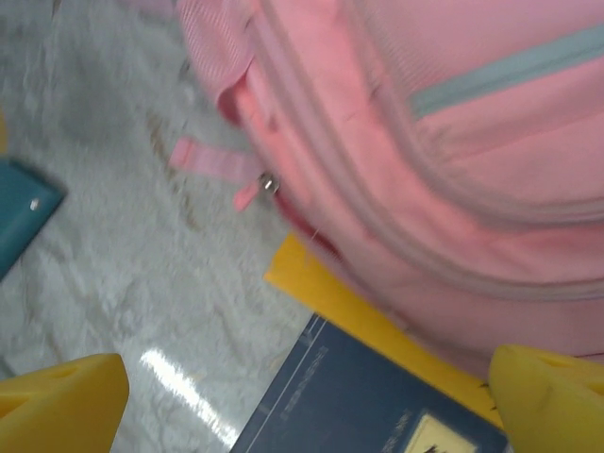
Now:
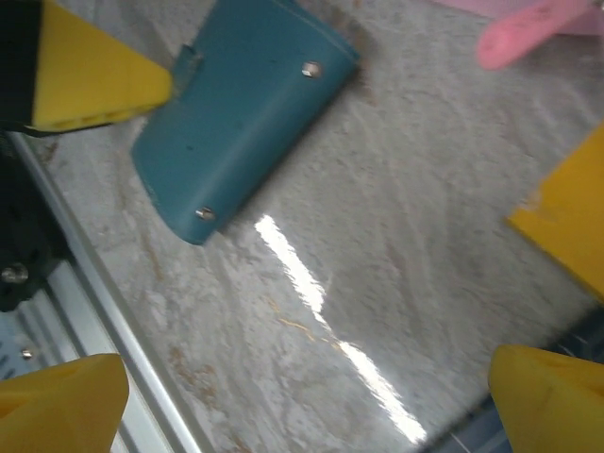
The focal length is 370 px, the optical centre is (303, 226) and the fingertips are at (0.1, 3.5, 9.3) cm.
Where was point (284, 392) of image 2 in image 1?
[159, 420]
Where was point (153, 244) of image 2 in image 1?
[57, 341]
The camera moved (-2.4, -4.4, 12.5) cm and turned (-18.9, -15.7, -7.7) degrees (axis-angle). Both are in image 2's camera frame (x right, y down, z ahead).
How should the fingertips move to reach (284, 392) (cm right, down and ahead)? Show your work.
Same point in image 1: (159, 420)
Lens distortion: small
With the camera's turn undone = (159, 420) rotated by (18.9, 15.7, 7.7) degrees = (262, 265)
Parallax in y = 265 - 392 = -127 px
Pixels from centre = 265 - 226 = 39 px
Depth = (focal length * move down - pixels from centre * move ahead) / parallax = (370 * (-4.4) - 39 * 12.5) / (-127) = (-1628 - 487.5) / (-127) = -2115.5 / (-127) = 16.7 cm
Right of the camera = (x - centre x) * depth / focal length = (284 - 303) * 16.7 / 370 = -0.9 cm
Down from the camera = (y - centre y) * depth / focal length = (392 - 226) * 16.7 / 370 = 7.5 cm
From the fingertips = (right, down, depth) - fingertips = (-0.9, 7.5, 16.7) - (0.1, 3.5, 9.3) = (-1.0, 4.0, 7.4) cm
Between the fingers? no
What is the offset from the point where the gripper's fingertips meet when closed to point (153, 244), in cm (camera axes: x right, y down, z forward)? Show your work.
Same point in image 1: (57, 341)
Lens distortion: small
With the camera's turn undone = (57, 341) rotated by (18.9, 15.7, 7.7) degrees = (185, 187)
Parallax in y = 187 - 244 = -57 px
Pixels from centre = 187 - 226 = -39 px
Depth = (focal length * move down - pixels from centre * move ahead) / parallax = (370 * (-4.4) - (-39) * 12.5) / (-57) = (-1628 - (-487.5)) / (-57) = -1140.5 / (-57) = 20.0 cm
Right of the camera = (x - centre x) * depth / focal length = (153 - 303) * 20.0 / 370 = -8.1 cm
Down from the camera = (y - centre y) * depth / focal length = (244 - 226) * 20.0 / 370 = 1.0 cm
From the fingertips = (right, down, depth) - fingertips = (-8.1, 1.0, 20.0) - (0.1, 3.5, 9.3) = (-8.2, -2.5, 10.7) cm
Between the fingers? no
